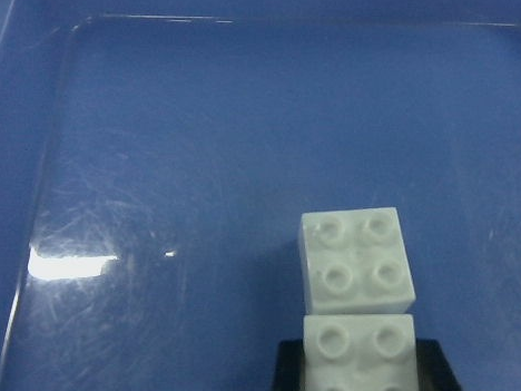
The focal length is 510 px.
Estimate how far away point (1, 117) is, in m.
0.173
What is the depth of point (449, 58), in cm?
24.0
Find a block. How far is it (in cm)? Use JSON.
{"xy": [354, 258], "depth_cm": 16.2}
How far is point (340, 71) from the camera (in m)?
0.228
